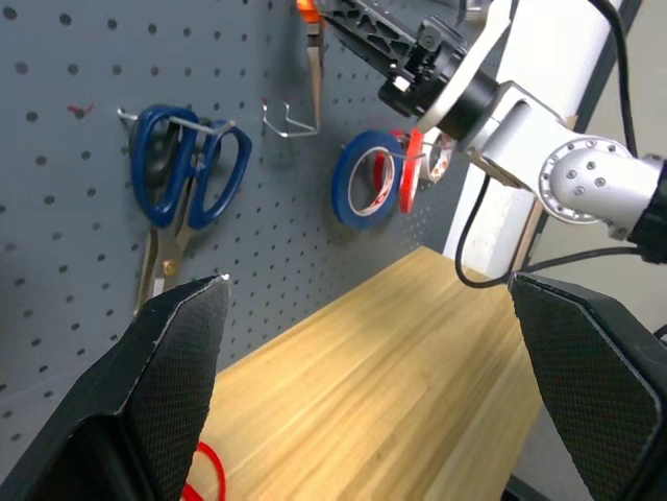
**need distance the blue tape at pixel (x=365, y=176) to the spot at (x=350, y=321)**
approx 189 mm

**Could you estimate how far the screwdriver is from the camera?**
There isn't a screwdriver in this view.

